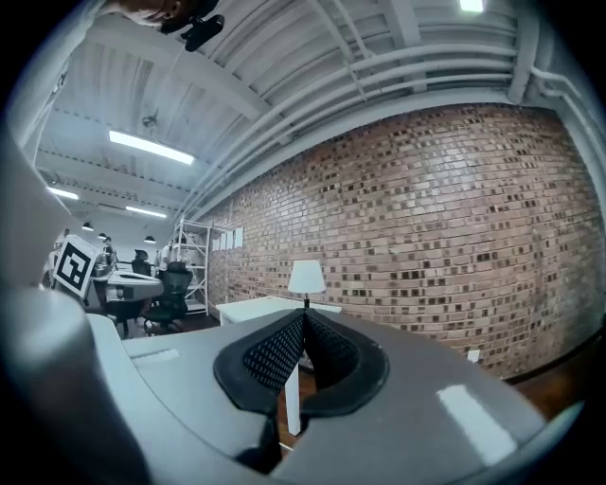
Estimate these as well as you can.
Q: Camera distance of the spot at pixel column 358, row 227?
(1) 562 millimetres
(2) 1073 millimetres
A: (2)
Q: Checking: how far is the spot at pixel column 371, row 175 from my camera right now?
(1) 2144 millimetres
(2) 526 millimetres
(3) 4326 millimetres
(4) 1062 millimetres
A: (4)
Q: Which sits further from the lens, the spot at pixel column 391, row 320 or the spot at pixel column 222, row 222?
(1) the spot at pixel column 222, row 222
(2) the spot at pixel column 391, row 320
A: (1)
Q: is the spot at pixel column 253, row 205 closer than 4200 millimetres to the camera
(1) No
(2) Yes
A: (2)
